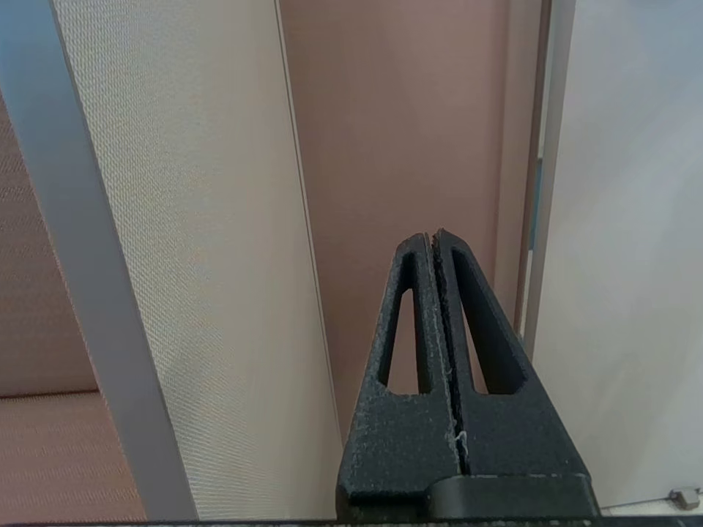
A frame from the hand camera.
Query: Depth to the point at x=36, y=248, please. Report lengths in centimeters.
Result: 52.7 centimeters
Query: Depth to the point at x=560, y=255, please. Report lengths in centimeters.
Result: 56.3 centimeters
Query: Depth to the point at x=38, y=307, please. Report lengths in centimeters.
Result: 56.7 centimeters
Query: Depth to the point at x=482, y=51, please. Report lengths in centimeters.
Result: 50.7 centimeters
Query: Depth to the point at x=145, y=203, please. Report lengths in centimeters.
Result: 15.8 centimeters
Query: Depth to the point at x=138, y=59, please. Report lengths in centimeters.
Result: 16.0 centimeters
